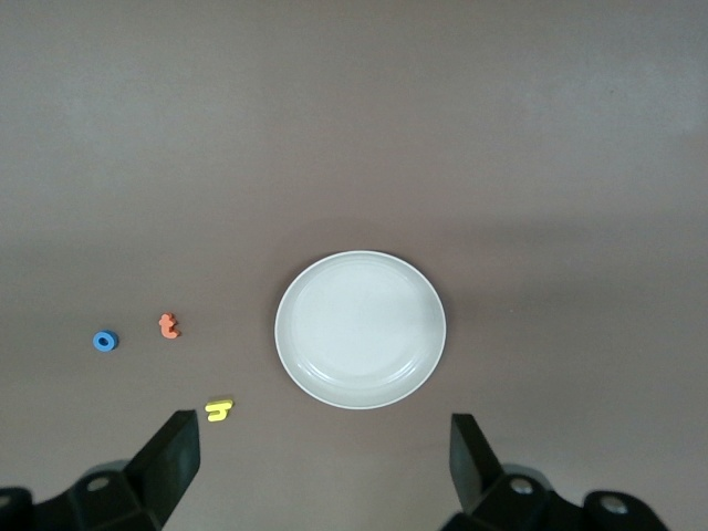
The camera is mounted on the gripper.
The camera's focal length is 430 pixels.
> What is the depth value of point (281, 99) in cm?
45.1
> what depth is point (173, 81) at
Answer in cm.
44.4
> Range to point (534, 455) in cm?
57.0
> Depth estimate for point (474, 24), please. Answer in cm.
43.7
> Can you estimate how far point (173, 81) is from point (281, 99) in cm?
11.4
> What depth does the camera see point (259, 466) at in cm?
56.6
